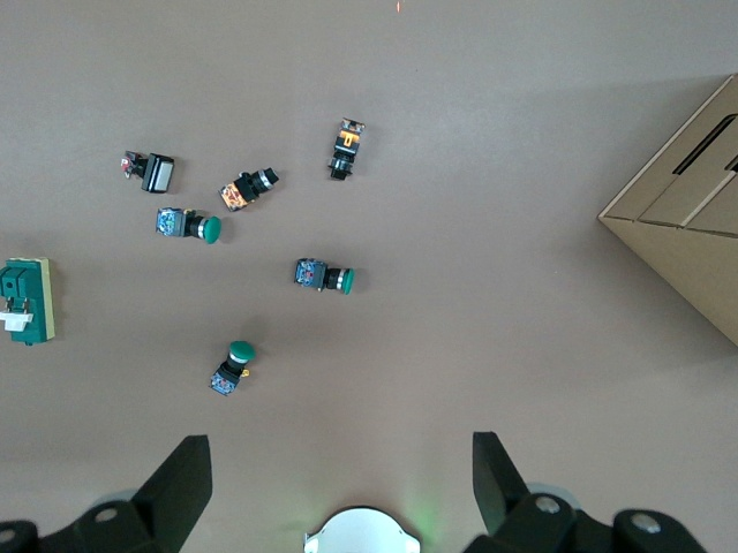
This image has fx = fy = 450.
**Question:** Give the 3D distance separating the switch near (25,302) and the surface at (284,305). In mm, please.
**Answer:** About 360 mm

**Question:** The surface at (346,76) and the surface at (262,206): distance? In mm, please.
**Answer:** About 208 mm

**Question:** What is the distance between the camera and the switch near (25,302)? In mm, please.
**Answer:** About 621 mm

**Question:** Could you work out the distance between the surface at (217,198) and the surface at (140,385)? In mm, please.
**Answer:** About 318 mm

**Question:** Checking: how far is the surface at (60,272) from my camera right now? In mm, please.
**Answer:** About 647 mm

